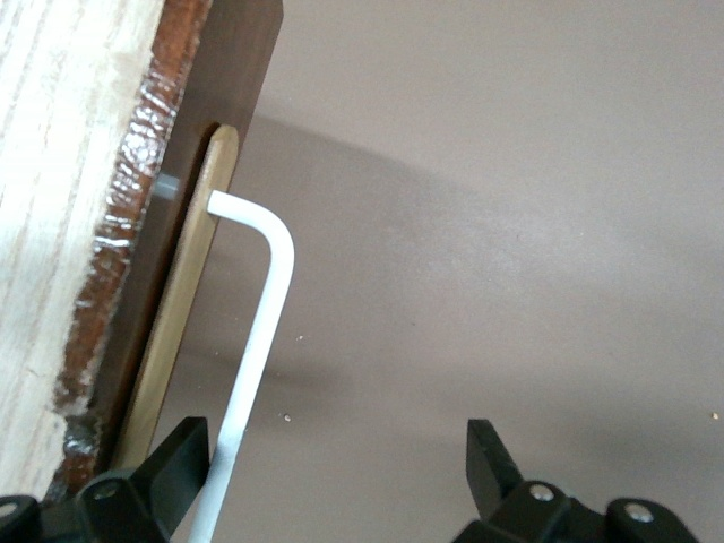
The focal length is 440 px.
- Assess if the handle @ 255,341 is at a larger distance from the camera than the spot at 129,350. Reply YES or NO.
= YES.
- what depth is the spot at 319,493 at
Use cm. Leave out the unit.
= 29.5
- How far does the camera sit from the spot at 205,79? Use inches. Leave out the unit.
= 4.5
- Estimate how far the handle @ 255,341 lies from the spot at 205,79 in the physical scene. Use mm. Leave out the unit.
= 80
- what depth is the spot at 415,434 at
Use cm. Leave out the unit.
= 30.1
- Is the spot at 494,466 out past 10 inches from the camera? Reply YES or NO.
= NO.
